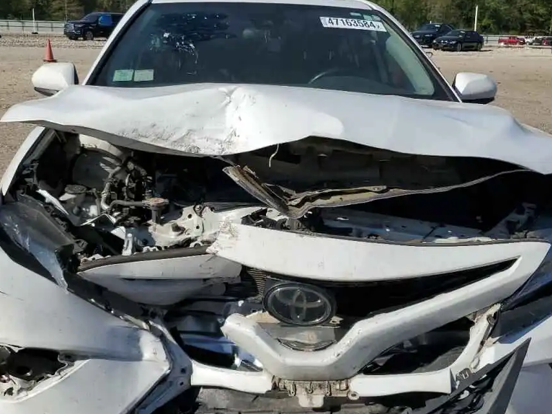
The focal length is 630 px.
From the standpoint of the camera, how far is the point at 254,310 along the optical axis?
2.00 meters

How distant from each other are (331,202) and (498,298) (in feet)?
1.89

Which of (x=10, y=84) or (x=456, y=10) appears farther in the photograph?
(x=456, y=10)

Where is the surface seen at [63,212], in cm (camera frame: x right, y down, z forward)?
(-72, 2, 214)

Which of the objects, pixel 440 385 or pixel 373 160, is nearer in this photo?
pixel 440 385

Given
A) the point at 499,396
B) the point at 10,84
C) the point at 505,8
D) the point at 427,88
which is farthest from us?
the point at 505,8

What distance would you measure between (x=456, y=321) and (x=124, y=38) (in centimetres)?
244

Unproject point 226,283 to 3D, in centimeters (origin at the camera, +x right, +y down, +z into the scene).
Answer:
(-16, 24, 201)

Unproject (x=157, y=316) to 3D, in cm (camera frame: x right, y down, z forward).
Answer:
(-37, 34, 193)

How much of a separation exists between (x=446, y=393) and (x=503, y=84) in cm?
1608

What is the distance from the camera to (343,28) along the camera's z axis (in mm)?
3637

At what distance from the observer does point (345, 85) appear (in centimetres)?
324

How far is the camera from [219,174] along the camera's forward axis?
2.44 m

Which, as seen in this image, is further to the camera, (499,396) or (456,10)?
(456,10)

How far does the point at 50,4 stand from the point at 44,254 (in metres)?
72.9

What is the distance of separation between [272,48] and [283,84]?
34 centimetres

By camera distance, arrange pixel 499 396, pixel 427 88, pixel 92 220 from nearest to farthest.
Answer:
1. pixel 499 396
2. pixel 92 220
3. pixel 427 88

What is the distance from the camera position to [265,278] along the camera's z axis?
1.92 m

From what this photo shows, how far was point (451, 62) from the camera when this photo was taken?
83.9 feet

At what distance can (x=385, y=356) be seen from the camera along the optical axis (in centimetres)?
191

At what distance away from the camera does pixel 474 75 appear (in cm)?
340

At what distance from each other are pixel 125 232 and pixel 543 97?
13.7 m

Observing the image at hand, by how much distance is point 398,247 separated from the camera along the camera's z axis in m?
1.81
